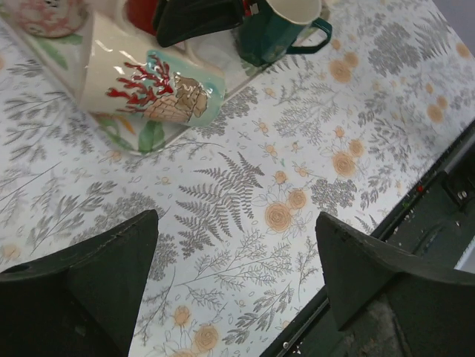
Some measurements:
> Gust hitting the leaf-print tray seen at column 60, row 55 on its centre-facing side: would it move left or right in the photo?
Left
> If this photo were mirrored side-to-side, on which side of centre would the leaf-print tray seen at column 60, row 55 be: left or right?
Right
